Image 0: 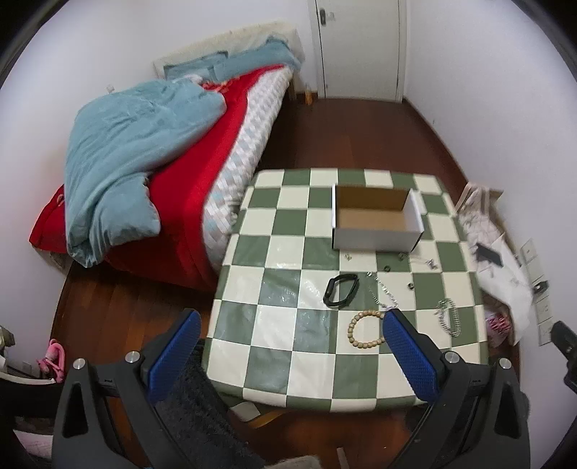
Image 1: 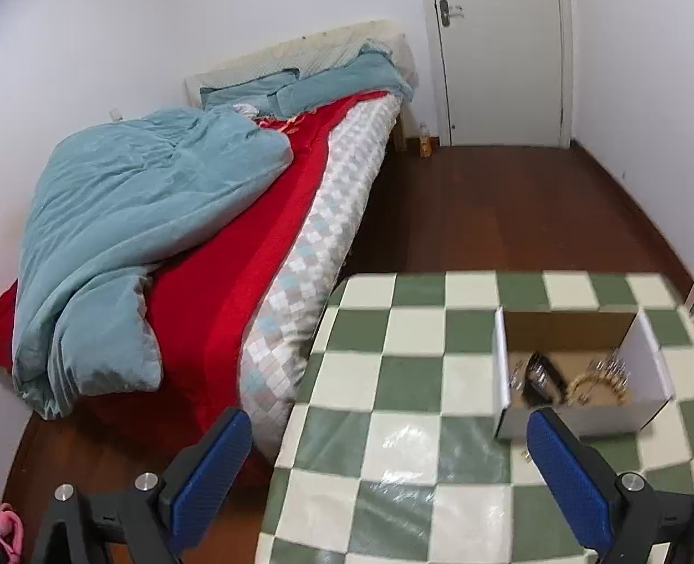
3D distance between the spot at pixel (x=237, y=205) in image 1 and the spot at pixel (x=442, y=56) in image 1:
73 in
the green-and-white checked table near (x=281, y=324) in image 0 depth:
15 in
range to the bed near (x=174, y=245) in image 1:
23 in
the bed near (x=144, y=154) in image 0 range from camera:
22 in
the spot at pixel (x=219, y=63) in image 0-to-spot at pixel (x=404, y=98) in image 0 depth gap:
13 in
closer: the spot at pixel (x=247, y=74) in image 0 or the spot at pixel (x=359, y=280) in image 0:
the spot at pixel (x=359, y=280) in image 0
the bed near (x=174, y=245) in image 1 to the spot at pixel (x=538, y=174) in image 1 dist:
73 in
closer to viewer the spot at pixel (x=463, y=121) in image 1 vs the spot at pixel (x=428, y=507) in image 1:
the spot at pixel (x=428, y=507) in image 1
